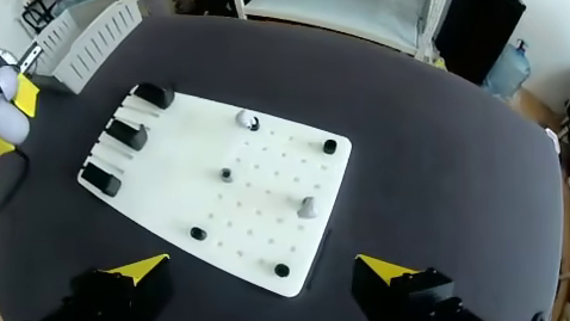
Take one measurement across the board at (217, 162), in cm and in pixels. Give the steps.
Actual span ≈ 14.2 cm
Endpoints: (183, 250), (239, 108)
Span in pixels = √((239 − 183)² + (250 − 108)²) = 153 px
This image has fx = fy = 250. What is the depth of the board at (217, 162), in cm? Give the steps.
Distance = focal length × actual span / span in pixels = 250 × 14.2 / 153 = 23.2 cm
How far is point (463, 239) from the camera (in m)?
0.194
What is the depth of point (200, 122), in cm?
26.9
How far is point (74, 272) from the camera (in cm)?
21.6
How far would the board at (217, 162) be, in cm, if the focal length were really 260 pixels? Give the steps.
Distance = focal length × actual span / span in pixels = 260 × 14.2 / 153 = 24.1 cm
